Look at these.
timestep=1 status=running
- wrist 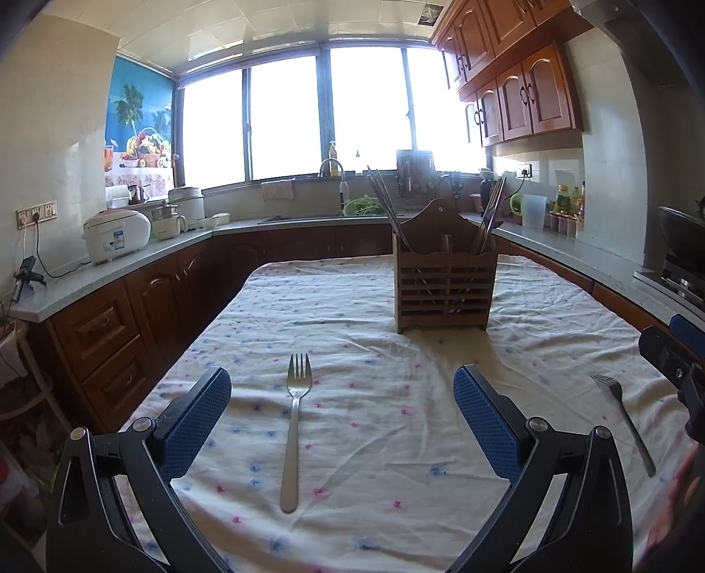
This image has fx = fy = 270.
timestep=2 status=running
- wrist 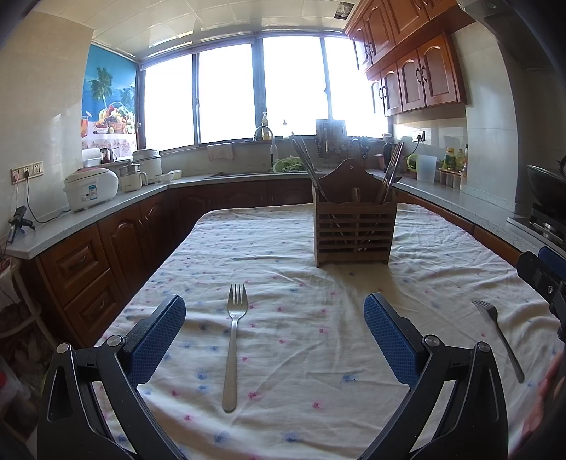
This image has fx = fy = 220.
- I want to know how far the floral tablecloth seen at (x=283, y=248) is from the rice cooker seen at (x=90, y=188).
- 1108 millimetres
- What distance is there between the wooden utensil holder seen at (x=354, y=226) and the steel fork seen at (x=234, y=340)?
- 256 millimetres
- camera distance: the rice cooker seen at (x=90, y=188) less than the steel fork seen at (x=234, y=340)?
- No
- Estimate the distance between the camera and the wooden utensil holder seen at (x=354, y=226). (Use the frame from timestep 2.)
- 349 millimetres
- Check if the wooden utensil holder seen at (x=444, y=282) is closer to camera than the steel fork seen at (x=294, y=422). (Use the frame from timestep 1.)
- No
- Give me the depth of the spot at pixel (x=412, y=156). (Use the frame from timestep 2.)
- 991 millimetres
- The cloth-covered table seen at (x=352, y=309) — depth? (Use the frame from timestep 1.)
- 458 millimetres
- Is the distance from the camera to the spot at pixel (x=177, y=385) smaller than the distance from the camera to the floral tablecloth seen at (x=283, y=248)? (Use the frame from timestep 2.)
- Yes
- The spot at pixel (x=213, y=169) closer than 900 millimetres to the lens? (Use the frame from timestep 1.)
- No
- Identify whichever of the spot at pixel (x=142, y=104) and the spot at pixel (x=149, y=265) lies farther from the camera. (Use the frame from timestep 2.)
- The spot at pixel (x=142, y=104)
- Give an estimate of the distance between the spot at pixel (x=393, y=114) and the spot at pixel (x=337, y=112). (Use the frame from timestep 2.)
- 656 millimetres
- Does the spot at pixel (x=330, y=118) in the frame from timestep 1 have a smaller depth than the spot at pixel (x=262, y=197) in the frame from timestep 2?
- No
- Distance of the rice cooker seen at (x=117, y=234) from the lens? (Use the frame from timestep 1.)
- 871 millimetres
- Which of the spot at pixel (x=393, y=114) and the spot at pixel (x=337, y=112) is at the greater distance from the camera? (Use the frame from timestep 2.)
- The spot at pixel (x=337, y=112)
